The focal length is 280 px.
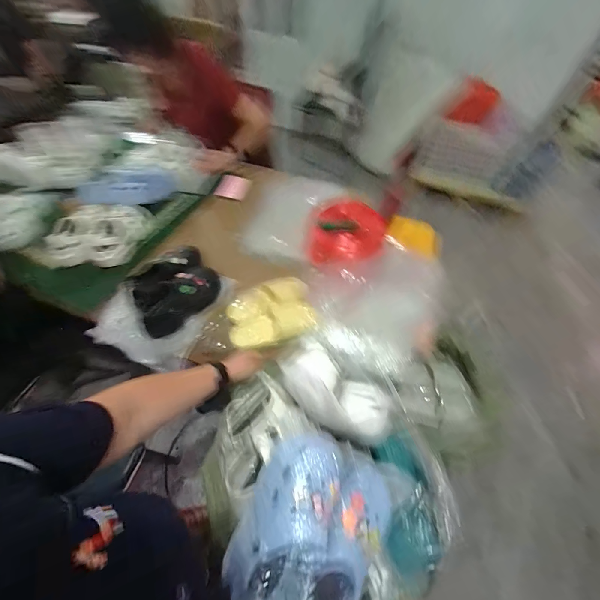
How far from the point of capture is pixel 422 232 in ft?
3.65

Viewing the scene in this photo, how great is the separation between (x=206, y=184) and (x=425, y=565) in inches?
56.23

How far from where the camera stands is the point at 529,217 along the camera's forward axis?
78.40 inches

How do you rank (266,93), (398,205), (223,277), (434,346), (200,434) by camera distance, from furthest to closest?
1. (398,205)
2. (266,93)
3. (200,434)
4. (434,346)
5. (223,277)

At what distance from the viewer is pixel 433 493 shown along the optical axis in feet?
1.68

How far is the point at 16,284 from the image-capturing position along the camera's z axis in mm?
860

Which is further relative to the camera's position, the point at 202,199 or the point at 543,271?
the point at 543,271

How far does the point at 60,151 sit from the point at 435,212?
2336 mm

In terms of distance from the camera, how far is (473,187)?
204.5 centimetres

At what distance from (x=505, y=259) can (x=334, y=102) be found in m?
1.70

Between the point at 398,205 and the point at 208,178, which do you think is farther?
the point at 398,205

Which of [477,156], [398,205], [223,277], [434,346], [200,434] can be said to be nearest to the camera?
[223,277]

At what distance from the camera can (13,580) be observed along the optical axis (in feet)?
0.99

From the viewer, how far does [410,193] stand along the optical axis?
224.7 centimetres

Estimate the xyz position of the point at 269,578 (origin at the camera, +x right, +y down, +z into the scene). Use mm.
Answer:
(-42, 388, 394)

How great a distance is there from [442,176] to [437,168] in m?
0.07

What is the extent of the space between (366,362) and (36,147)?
1694 mm

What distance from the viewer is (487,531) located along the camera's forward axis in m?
1.13

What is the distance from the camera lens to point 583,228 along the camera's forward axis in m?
1.82

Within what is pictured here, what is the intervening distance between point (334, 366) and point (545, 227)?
2.25m

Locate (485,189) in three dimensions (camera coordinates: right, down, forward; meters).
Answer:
(1.331, -0.794, 2.026)

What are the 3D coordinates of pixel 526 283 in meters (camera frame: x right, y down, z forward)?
(1.651, -0.120, 2.065)

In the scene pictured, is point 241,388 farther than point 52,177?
No
